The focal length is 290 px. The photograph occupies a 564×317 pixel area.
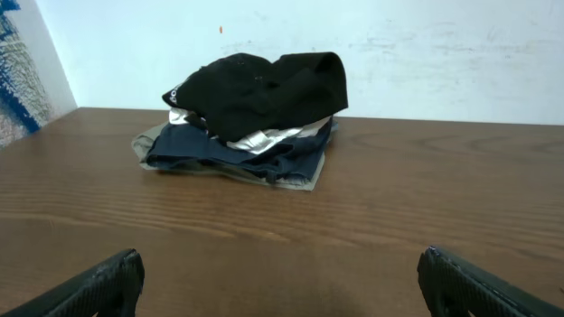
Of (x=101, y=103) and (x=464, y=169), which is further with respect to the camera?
(x=101, y=103)

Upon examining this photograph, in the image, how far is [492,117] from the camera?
23.09 inches

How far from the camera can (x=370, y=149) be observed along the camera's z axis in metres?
0.500

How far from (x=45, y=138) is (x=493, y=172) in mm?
772

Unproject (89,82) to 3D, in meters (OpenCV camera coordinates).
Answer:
(-0.425, -0.167, 0.642)

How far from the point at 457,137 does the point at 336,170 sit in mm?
262

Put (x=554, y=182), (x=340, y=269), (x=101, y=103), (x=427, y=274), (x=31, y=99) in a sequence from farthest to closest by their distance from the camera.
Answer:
(x=101, y=103) > (x=31, y=99) > (x=554, y=182) > (x=340, y=269) > (x=427, y=274)

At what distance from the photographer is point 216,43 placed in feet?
1.870

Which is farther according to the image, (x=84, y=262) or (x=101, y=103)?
(x=101, y=103)

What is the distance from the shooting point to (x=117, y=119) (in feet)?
2.023

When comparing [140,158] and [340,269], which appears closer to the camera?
[340,269]

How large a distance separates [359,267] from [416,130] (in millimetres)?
361

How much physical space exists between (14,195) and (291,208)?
0.379m

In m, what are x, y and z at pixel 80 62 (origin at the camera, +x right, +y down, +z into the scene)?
(-0.428, -0.204, 0.620)

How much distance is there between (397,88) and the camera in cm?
57.7

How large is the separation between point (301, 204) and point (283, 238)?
0.204ft

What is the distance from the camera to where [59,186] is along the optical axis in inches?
16.29

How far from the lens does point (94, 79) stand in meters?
0.637

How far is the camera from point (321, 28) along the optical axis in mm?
534

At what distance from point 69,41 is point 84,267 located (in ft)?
1.710

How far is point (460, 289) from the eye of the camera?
0.075m

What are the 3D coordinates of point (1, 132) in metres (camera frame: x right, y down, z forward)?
(-0.492, -0.046, 0.511)

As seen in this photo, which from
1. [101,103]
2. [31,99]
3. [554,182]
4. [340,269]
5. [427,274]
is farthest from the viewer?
[101,103]
